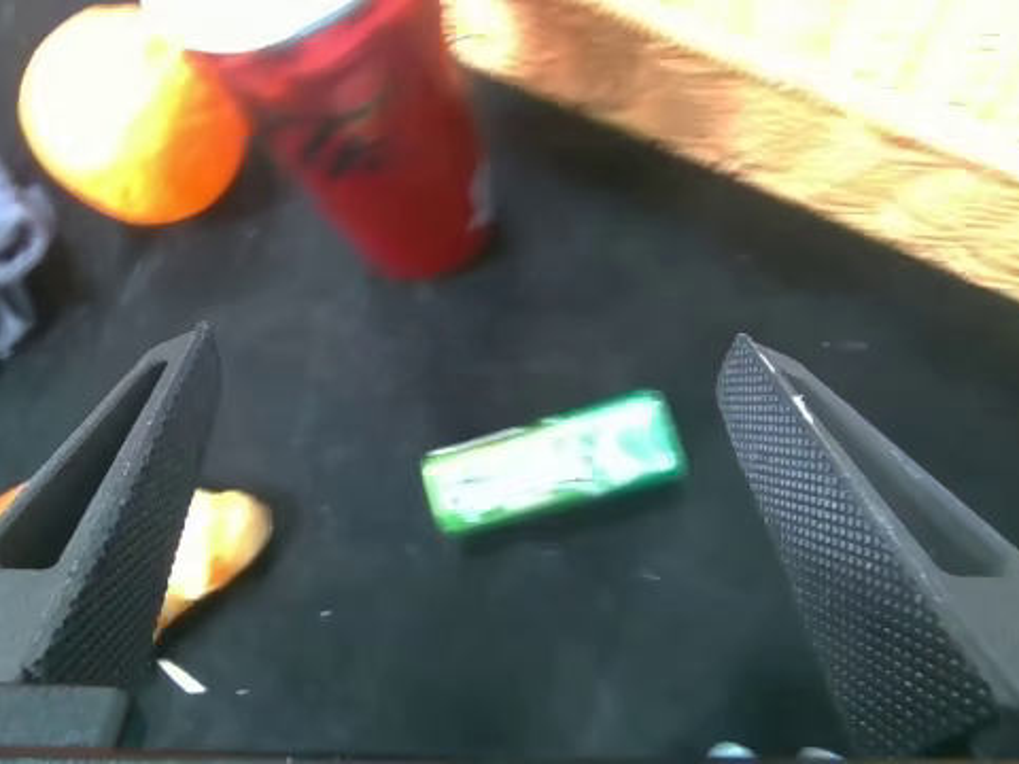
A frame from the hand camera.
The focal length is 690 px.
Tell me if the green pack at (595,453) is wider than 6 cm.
no
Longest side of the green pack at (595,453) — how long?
Lengthwise, the green pack at (595,453) comes in at around 8.2 cm.
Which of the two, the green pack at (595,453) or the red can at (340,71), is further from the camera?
Of the green pack at (595,453) and the red can at (340,71), the more distant from the viewpoint is the green pack.
